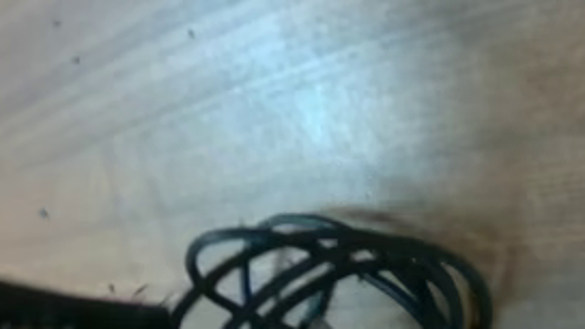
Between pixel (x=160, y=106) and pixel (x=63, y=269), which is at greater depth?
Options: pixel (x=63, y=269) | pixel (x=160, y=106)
pixel (x=63, y=269)
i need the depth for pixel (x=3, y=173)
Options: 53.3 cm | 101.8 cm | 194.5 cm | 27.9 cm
53.3 cm
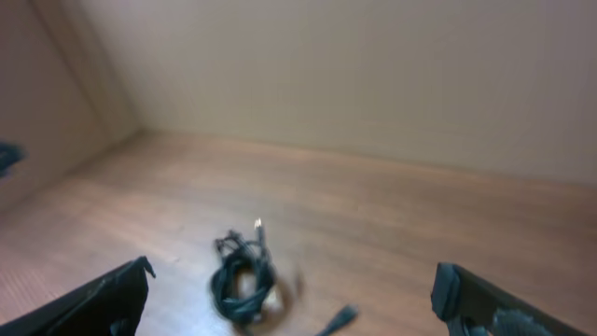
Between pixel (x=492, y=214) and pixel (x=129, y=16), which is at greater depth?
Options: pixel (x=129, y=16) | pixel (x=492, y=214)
pixel (x=129, y=16)
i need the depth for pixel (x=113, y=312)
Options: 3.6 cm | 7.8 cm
7.8 cm
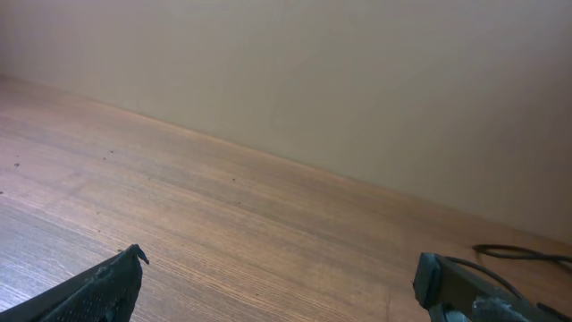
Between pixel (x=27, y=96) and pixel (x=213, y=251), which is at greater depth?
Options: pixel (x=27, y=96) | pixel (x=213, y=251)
pixel (x=27, y=96)
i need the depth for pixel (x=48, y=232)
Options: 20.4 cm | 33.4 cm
33.4 cm
